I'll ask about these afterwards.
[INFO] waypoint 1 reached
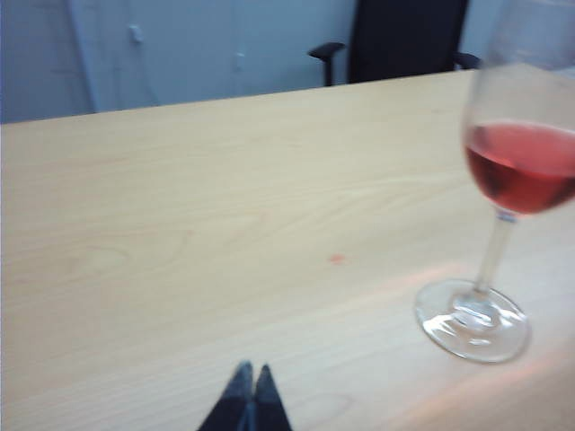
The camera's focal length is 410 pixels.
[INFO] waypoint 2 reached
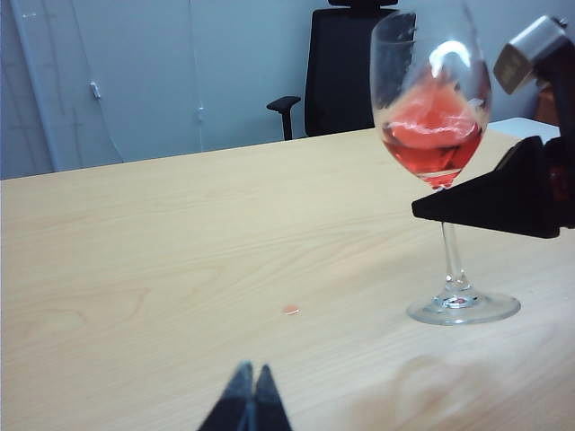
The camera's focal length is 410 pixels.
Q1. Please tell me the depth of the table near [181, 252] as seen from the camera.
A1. Roughly 0.440 m

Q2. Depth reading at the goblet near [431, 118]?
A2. Roughly 0.251 m

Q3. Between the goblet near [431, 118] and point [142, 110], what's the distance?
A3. Roughly 1.688 m

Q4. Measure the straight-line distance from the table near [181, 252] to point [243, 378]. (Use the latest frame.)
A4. Roughly 0.186 m

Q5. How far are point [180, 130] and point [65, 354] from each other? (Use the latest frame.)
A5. Roughly 1.625 m

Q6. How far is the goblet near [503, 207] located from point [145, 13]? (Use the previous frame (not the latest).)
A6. Roughly 1.697 m

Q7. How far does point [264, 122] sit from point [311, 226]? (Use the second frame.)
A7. Roughly 1.573 m

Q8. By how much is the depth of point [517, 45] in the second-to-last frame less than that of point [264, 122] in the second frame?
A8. 1.799 m

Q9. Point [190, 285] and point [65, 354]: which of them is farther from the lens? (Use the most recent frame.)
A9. Point [190, 285]

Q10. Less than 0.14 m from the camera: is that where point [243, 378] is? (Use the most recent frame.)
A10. No

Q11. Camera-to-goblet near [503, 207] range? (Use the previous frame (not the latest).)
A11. Roughly 0.215 m

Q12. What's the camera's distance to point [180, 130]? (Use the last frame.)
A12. Roughly 1.824 m

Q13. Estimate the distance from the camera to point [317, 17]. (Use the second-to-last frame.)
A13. Roughly 1.805 m

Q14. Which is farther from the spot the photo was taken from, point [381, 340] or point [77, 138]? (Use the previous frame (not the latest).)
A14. Point [77, 138]

